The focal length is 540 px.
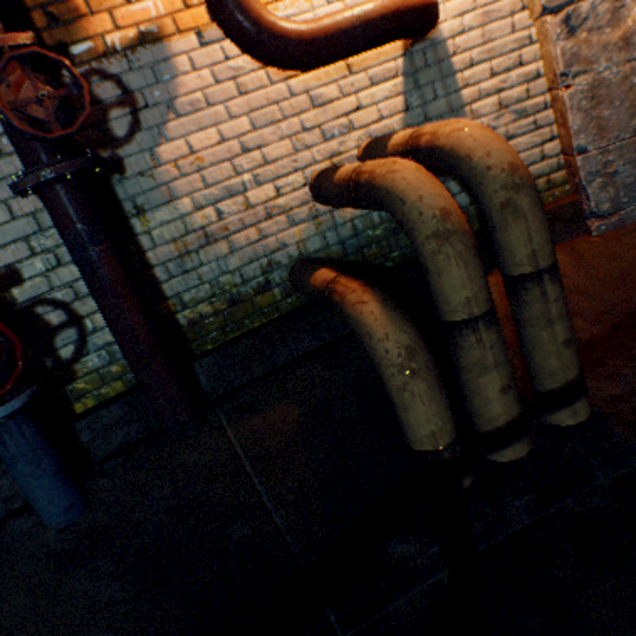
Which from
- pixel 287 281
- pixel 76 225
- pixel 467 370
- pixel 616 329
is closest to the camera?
pixel 467 370

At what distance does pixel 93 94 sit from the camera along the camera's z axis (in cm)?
258

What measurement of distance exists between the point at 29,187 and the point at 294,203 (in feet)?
4.30

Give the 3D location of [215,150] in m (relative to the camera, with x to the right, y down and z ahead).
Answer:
(-0.54, -0.88, 2.81)

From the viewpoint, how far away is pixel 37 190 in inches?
90.8

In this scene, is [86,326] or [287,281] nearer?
[86,326]

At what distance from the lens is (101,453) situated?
109 inches

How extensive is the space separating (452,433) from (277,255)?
1.46 metres

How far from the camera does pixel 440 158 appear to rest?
2.16 m

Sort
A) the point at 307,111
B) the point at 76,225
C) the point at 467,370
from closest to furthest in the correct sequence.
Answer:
the point at 467,370 → the point at 76,225 → the point at 307,111

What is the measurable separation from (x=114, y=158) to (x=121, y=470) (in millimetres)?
1534

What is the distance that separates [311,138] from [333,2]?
2.29 ft

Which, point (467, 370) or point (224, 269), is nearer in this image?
point (467, 370)

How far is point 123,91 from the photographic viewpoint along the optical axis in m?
2.62

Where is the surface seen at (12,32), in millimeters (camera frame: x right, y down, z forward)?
(-1237, -1158, 2178)

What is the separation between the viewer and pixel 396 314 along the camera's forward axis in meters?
2.05

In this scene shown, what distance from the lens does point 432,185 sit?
195cm

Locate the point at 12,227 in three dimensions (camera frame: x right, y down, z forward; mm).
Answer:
(-1429, -427, 2546)

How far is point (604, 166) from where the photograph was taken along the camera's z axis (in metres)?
3.00

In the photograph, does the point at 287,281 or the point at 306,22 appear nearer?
the point at 306,22

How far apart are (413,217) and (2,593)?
228cm

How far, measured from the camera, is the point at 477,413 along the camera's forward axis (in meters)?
2.15

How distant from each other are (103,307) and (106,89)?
1063 millimetres
